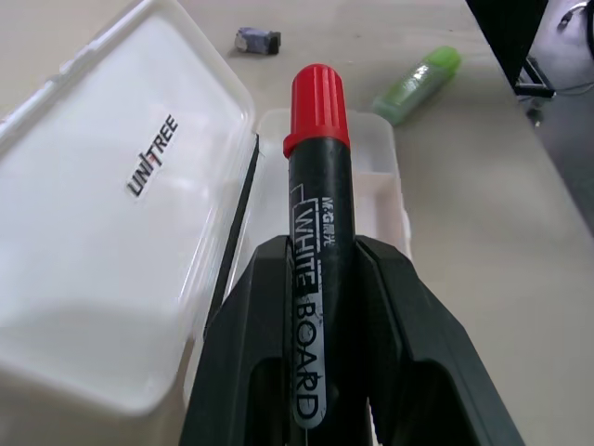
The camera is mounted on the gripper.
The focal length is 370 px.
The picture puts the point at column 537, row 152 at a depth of twenty-four centimetres.
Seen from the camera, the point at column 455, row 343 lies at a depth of six centimetres.
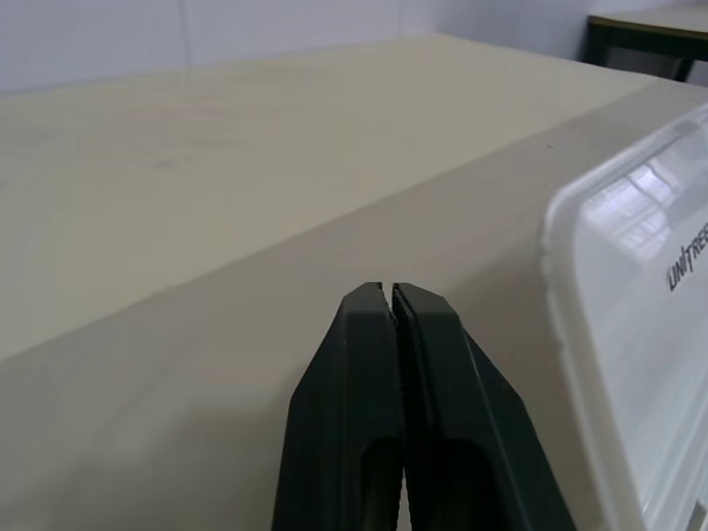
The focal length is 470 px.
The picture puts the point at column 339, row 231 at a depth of twenty-six centimetres.
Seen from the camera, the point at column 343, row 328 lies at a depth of seven centimetres.
